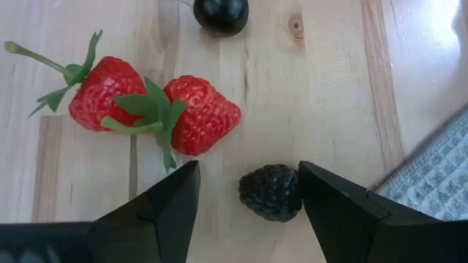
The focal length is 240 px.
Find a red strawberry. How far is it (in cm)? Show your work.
Pixel: (210, 117)
Edges: (167, 83), (217, 140)
Size in pixels = √((217 − 167)² + (140 − 83)²) = 76 px
Actual size ≈ 3.0 cm
Depth = focal length × actual size ÷ size in pixels = 240 × 3.0 ÷ 76 = 9.5 cm
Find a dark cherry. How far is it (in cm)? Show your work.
Pixel: (221, 14)
Edges: (195, 18), (247, 18)
Size in pixels = 247 − 195 = 52 px
Actual size ≈ 2.4 cm
Depth = focal length × actual size ÷ size in pixels = 240 × 2.4 ÷ 52 = 11.1 cm
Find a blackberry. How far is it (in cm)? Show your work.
Pixel: (268, 191)
Edges: (240, 199), (297, 190)
Size in pixels = √((297 − 240)² + (199 − 190)²) = 58 px
Actual size ≈ 2.6 cm
Depth = focal length × actual size ÷ size in pixels = 240 × 2.6 ÷ 58 = 10.8 cm
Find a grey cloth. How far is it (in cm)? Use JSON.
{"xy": [426, 185], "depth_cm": 10.8}
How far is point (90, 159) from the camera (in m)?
0.111
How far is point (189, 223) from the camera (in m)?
0.086
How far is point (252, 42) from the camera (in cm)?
12.1
